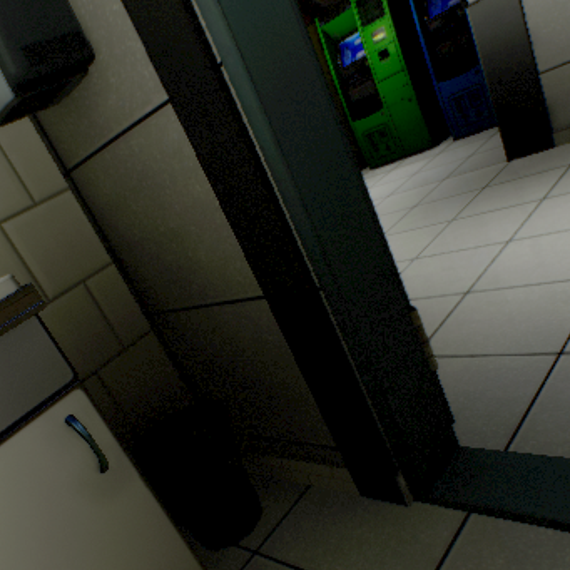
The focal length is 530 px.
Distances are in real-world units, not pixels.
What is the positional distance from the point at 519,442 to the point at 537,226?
1606mm

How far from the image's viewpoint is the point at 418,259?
3079mm

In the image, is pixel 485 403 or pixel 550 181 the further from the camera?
pixel 550 181

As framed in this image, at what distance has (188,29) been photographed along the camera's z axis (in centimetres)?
107

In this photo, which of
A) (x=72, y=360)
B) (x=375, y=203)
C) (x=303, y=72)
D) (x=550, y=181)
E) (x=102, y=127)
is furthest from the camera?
(x=375, y=203)

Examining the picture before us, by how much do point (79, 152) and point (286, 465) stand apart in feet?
3.65

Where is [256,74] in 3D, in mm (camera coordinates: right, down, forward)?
(-61, -386, 1086)

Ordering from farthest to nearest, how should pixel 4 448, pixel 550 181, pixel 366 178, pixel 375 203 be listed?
pixel 366 178
pixel 375 203
pixel 550 181
pixel 4 448

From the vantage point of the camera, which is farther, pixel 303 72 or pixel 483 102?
pixel 483 102

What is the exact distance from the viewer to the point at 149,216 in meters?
1.46

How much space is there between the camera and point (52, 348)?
1.03 m

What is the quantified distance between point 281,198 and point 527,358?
1.09 meters

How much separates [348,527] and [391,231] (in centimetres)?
267

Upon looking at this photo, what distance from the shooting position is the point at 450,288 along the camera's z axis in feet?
8.39

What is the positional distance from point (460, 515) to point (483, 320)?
1.01 metres

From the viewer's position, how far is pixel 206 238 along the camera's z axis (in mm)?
1368

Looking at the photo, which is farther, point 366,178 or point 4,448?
point 366,178

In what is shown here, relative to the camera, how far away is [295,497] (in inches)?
62.7

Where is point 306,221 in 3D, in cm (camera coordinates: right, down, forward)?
(4, -12, 116)

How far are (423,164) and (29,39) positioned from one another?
459 cm

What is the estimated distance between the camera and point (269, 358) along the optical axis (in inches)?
57.4

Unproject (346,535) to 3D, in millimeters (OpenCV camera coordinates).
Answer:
(164, 669, 1362)

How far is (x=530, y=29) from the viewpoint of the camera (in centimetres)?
375
